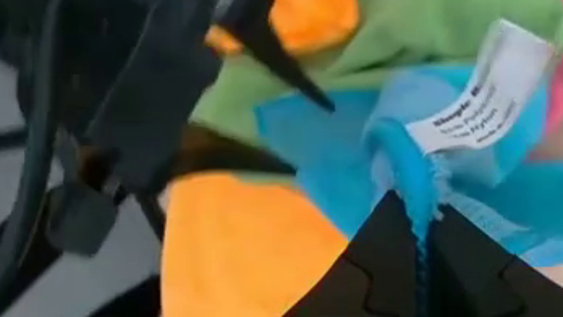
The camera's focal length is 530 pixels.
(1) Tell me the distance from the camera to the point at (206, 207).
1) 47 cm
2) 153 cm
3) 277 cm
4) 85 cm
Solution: 1) 47 cm
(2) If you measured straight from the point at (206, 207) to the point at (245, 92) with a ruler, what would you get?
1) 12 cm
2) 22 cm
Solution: 1) 12 cm
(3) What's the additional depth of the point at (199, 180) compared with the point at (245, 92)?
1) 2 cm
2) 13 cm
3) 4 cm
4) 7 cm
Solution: 4) 7 cm
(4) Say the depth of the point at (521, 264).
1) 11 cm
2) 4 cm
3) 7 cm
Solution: 3) 7 cm
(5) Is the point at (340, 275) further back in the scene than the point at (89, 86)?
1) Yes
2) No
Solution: 2) No
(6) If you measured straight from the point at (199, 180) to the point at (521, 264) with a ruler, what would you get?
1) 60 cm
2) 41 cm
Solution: 2) 41 cm
